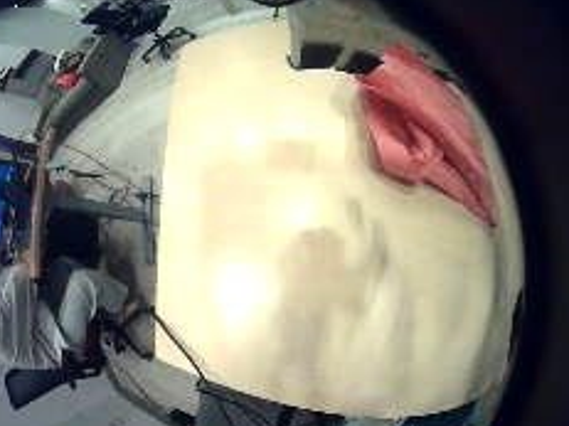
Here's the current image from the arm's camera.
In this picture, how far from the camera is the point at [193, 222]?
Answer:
Around 26.3cm.
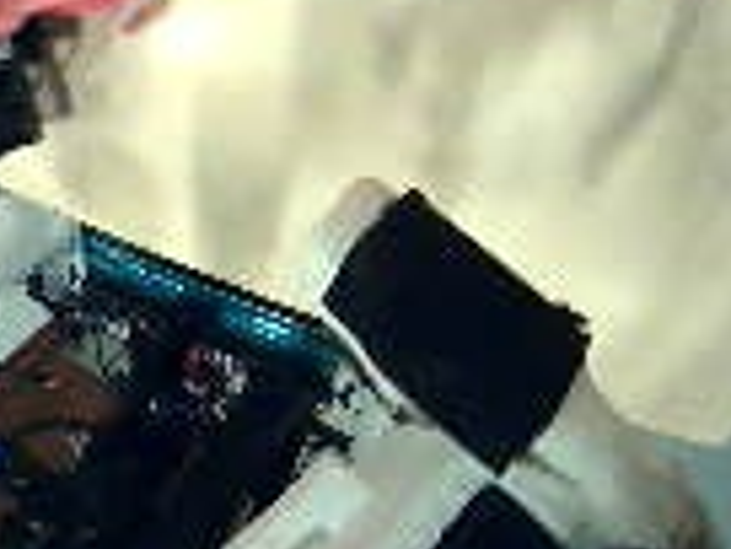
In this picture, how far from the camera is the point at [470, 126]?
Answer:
Around 23.1cm.
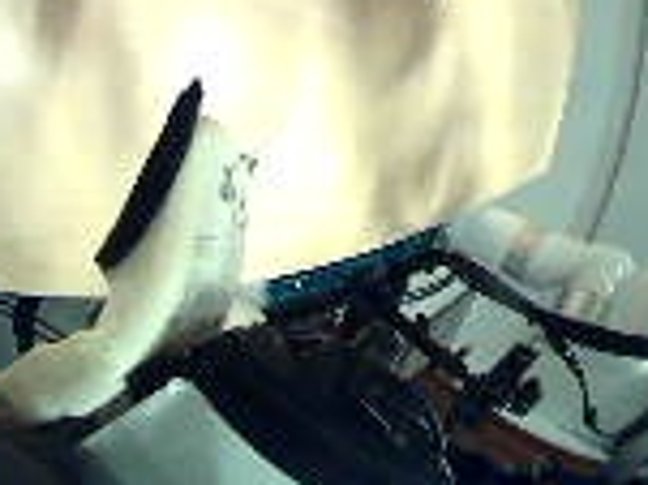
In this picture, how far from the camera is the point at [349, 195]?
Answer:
Around 33.3cm.
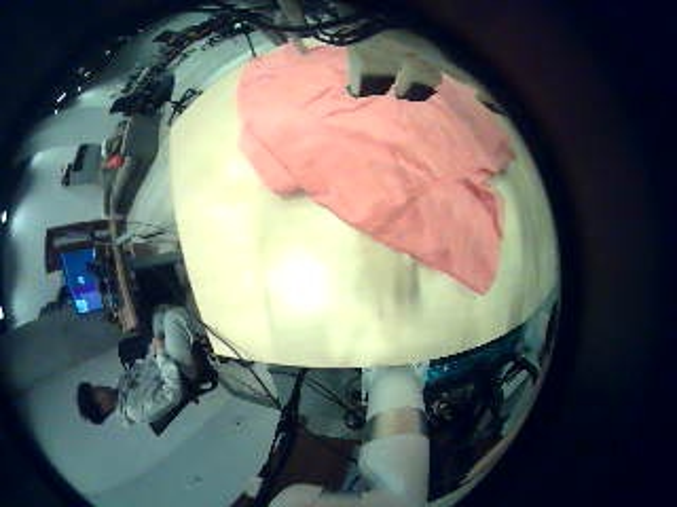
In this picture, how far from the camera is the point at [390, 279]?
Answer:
Around 18.3cm.
